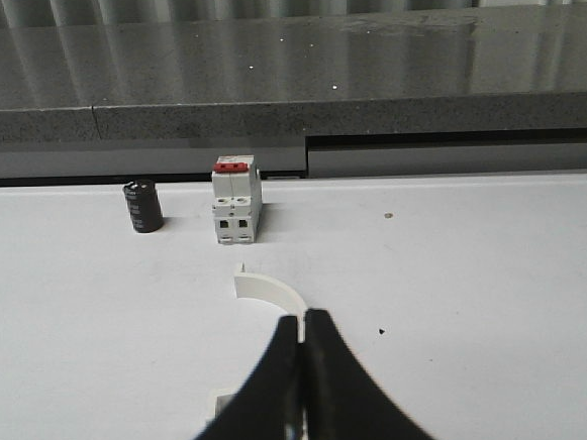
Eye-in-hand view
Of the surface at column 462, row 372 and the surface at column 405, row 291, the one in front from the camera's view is the surface at column 462, row 372.
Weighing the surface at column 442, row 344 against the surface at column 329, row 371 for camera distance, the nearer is the surface at column 329, row 371.
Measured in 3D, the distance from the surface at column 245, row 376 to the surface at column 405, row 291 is 0.147 m.
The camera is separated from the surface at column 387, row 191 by 0.546 m.
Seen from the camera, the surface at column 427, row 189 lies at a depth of 0.545 m.
